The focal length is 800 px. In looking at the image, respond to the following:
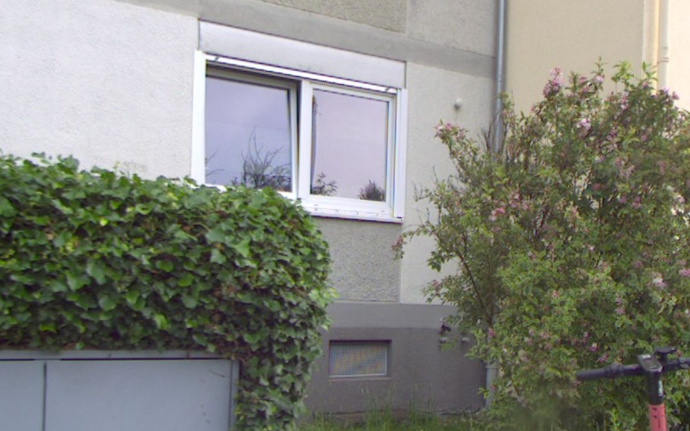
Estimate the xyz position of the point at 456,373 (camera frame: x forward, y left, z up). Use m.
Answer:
(9.07, -1.27, -1.74)

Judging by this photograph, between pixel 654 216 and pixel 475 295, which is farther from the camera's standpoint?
pixel 475 295

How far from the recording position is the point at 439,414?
346 inches

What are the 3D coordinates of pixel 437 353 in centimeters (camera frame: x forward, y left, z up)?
(888, -102, -149)

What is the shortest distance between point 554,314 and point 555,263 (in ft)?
2.13

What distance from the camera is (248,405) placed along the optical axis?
3.16 metres

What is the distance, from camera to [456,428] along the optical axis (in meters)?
7.39

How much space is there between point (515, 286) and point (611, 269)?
29.3 inches

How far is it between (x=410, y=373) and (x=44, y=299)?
6.41 m

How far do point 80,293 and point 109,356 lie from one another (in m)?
0.28

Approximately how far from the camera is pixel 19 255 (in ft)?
8.84

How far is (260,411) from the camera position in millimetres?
3191

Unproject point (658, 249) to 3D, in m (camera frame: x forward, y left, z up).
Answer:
(5.76, -2.22, -0.24)

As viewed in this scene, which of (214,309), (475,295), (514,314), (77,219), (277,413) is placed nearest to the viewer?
(77,219)

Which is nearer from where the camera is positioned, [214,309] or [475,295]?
[214,309]

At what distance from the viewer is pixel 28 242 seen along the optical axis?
2.73 meters

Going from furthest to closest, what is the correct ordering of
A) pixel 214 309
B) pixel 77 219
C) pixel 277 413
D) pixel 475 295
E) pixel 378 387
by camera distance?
pixel 378 387 > pixel 475 295 > pixel 277 413 > pixel 214 309 > pixel 77 219

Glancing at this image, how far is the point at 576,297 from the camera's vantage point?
17.7 feet

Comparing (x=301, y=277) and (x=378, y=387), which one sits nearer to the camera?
(x=301, y=277)

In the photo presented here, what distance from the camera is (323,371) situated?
8.17 metres

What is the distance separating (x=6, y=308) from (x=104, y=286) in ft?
1.10

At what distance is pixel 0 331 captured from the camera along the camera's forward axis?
107 inches

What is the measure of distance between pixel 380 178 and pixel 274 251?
560 centimetres
